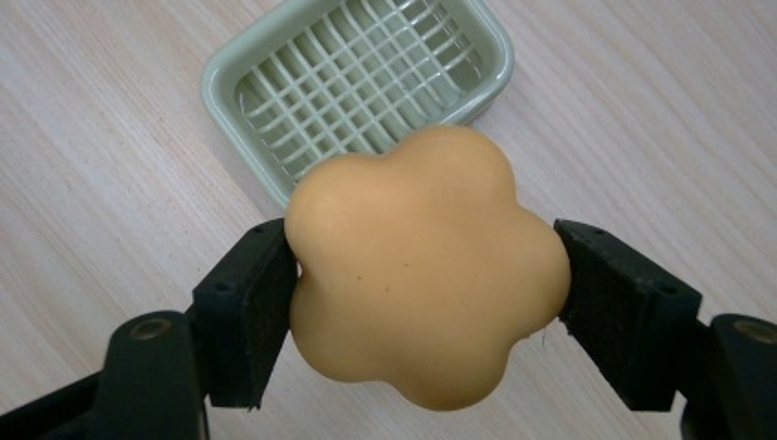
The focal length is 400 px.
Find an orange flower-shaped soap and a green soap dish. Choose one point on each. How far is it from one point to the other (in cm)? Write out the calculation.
Orange flower-shaped soap: pixel (435, 264), depth ≈ 7.7 cm
Green soap dish: pixel (347, 72), depth ≈ 18.5 cm
Offset in the image plane ≈ 8.2 cm
Depth offset = 18.5 - 7.7 = 10.8 cm
Total distance = sqrt(offset in the image plane^2 + depth offset^2) = sqrt(8.2^2 + 10.8^2) = 13.6 cm
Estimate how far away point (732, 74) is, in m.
0.208
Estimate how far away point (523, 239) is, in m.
0.081
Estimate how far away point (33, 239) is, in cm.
19.3
